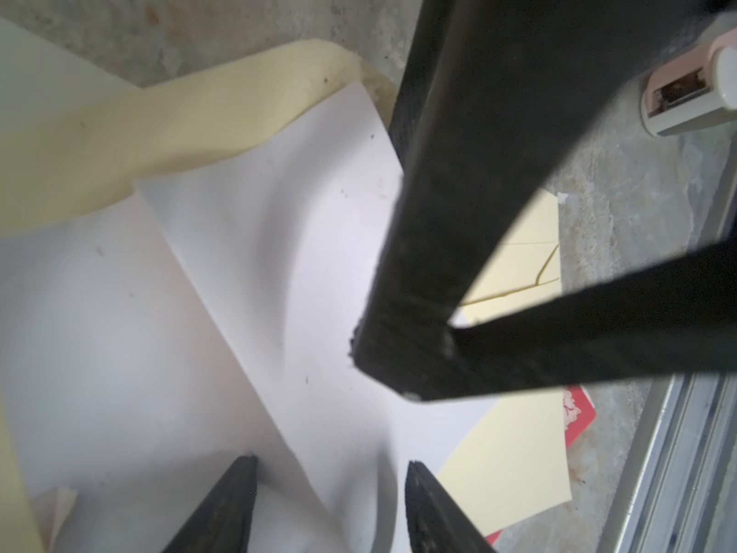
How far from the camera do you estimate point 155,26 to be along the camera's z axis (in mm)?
88

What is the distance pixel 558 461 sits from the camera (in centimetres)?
15.2

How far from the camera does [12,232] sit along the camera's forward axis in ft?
0.227

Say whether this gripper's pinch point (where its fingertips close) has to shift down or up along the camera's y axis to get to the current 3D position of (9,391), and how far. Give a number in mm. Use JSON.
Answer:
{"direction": "up", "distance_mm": 29}

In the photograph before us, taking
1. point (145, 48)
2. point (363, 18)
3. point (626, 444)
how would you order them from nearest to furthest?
point (145, 48) → point (363, 18) → point (626, 444)

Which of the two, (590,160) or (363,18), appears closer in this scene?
(363,18)

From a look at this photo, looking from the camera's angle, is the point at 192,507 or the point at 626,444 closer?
the point at 192,507

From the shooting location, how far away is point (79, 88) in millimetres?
79

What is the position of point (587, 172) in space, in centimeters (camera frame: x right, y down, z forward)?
(10.4, -4.6, 16.7)

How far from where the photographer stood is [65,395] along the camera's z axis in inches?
2.78

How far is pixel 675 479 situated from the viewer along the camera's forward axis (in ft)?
0.606

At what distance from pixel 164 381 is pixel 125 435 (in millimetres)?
17

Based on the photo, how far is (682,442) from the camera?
18.9 centimetres

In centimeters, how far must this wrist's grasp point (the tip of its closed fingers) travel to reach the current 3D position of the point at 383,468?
2.2

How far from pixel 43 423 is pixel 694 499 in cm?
30.2

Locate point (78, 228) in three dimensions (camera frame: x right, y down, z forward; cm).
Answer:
(-7.8, -1.2, 7.5)

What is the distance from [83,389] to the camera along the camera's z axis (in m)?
0.072

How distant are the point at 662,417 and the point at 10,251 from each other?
28.2cm

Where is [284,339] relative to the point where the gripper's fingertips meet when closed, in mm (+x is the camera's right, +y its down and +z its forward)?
(-12, -39, -2)

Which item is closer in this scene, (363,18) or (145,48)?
(145,48)

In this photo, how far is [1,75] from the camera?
0.235 ft

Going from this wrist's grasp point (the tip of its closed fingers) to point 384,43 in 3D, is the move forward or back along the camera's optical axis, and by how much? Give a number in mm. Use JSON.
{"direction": "forward", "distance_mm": 31}

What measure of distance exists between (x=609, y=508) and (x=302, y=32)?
244mm

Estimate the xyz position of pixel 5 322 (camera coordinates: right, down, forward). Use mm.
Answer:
(-92, 10, 66)

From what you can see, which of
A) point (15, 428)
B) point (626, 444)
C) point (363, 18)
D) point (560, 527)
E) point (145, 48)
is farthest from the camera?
point (626, 444)

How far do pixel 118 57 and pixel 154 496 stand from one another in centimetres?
11.8
